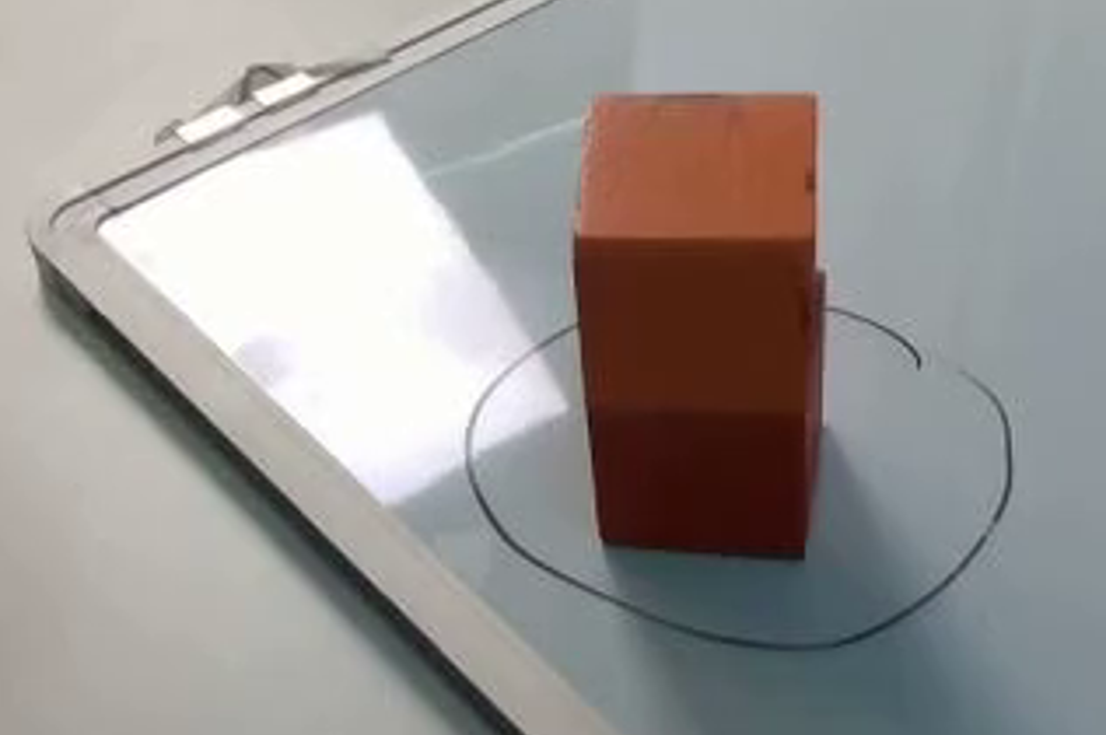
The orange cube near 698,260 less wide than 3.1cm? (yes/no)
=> No.
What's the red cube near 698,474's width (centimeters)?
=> Roughly 5.1cm.
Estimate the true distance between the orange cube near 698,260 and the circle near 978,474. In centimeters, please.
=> Around 12.2cm.
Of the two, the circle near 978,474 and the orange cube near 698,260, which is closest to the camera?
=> Going with the orange cube.
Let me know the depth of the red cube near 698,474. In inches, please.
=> It's about 19.2in away.
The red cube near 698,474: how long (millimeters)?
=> Approximately 108mm.
